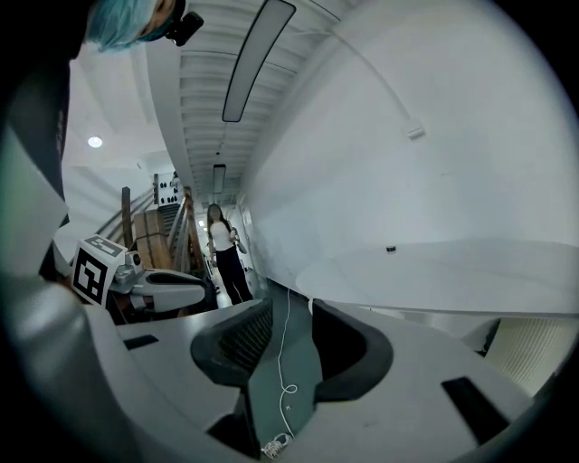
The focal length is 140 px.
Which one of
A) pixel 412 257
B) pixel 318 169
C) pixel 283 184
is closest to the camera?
pixel 412 257

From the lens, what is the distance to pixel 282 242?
1940 millimetres

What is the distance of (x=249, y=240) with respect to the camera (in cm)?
361.0

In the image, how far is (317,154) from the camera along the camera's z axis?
3.484ft

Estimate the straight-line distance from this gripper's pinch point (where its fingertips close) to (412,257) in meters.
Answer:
0.627

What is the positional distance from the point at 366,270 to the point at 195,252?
2.782 metres

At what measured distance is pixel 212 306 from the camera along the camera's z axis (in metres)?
1.805

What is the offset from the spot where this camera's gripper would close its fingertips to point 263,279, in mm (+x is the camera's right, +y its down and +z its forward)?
(-648, 1076, 2969)

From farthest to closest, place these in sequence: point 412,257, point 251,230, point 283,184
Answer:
1. point 251,230
2. point 283,184
3. point 412,257

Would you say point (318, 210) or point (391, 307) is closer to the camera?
point (391, 307)

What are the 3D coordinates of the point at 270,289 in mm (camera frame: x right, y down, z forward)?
(-403, 1086, 2426)

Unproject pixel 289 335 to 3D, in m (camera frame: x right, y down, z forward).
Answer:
(-0.025, 1.020, 1.148)

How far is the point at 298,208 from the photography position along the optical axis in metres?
1.450

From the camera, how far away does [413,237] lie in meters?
0.596

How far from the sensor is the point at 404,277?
0.356 meters

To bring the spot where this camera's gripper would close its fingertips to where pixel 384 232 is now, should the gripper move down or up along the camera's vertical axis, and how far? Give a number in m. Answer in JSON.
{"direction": "up", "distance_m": 0.048}

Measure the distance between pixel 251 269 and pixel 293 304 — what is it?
2920 millimetres

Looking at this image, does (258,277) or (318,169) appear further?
(258,277)

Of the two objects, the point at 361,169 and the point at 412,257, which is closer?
the point at 412,257

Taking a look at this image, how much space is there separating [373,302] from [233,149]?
2.720 meters

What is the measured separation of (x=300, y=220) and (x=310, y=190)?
1.162ft

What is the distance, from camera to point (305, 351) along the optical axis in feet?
3.026

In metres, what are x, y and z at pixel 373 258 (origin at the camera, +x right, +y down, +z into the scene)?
(0.412, 0.133, 0.624)

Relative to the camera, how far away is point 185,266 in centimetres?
142.6

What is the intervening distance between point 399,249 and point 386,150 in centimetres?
55.7

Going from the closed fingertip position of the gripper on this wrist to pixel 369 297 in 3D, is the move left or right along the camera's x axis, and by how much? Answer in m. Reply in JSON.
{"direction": "right", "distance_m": 0.225}

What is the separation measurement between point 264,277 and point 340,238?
2.596 meters
